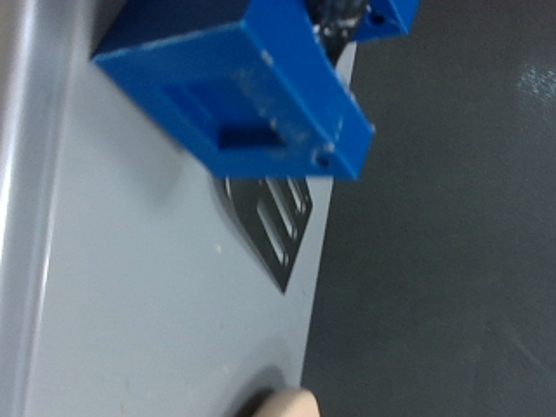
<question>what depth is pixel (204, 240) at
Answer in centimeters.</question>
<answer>15.1 cm</answer>
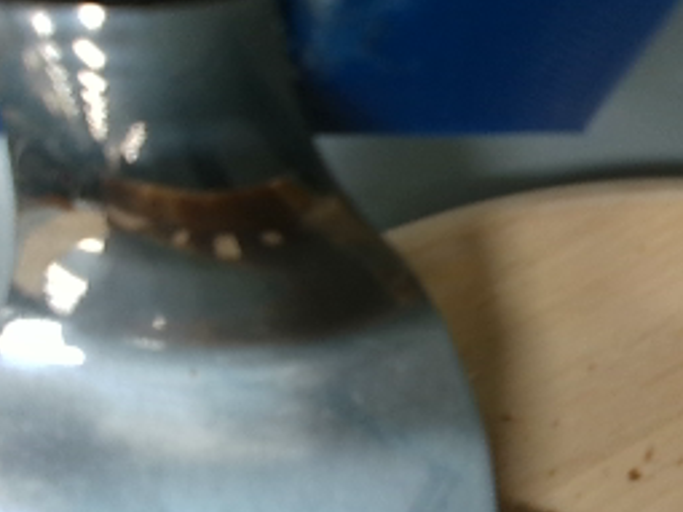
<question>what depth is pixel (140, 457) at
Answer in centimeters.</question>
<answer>7.5 cm</answer>
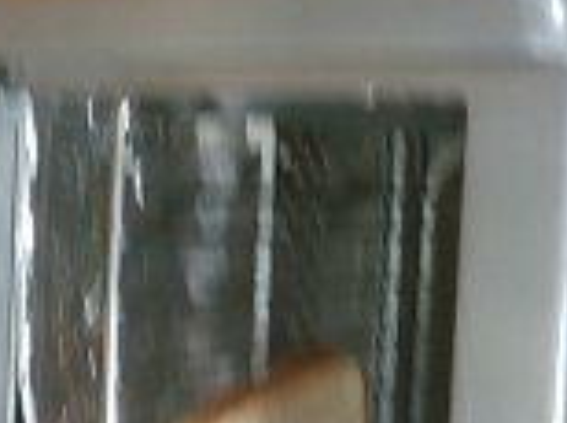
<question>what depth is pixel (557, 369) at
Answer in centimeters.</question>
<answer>23.0 cm</answer>
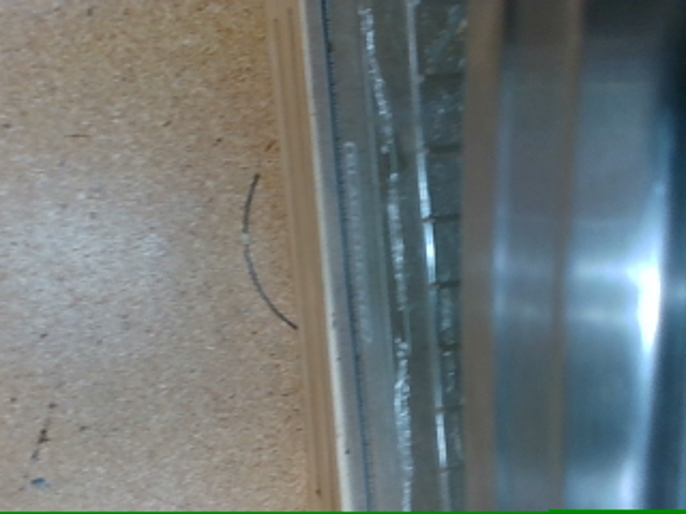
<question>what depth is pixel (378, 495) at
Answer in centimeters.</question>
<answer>24.6 cm</answer>
